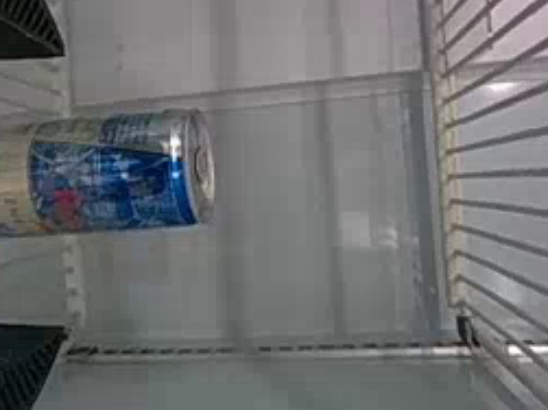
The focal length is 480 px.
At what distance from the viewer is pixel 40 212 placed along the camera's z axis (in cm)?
19.2

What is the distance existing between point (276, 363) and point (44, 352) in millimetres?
190

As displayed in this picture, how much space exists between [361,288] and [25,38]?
0.283 m

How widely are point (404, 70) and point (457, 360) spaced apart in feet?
0.641

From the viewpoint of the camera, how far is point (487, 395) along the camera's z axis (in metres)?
0.258

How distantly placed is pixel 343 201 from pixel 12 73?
0.262 m

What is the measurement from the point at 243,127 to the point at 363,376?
7.53 inches

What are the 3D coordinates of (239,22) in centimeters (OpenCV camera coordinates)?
(-2.6, -13.4, 34.3)

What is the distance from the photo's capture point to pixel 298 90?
352mm

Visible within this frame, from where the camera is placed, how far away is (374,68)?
338mm

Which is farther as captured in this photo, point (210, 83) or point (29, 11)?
point (210, 83)

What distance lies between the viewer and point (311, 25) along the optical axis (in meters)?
0.339

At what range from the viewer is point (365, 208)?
0.358 meters

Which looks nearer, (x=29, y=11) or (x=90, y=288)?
(x=29, y=11)

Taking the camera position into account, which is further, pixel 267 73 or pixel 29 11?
pixel 267 73

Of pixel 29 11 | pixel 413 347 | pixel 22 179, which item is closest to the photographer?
pixel 29 11

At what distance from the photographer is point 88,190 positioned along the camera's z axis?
186 mm

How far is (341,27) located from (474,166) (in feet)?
0.440

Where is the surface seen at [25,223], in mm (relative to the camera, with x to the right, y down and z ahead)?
(-107, 8, 196)

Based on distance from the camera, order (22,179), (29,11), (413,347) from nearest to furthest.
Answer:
(29,11) → (22,179) → (413,347)

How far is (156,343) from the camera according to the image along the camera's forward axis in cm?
36.1

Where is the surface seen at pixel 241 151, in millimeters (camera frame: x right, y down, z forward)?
(-25, -41, 360)

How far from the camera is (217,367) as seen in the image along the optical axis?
1.022ft
